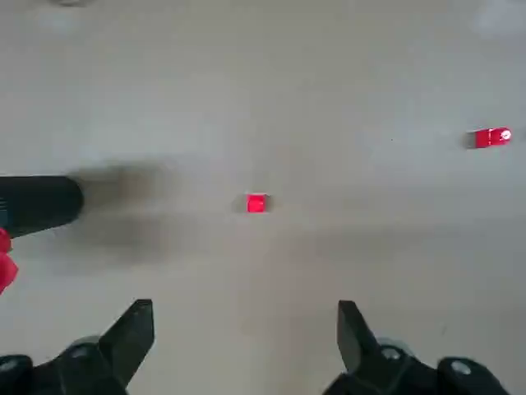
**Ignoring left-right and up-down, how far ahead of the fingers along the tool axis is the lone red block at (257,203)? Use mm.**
432mm

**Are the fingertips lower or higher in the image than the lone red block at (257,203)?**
lower

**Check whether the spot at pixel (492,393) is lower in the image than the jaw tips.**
yes

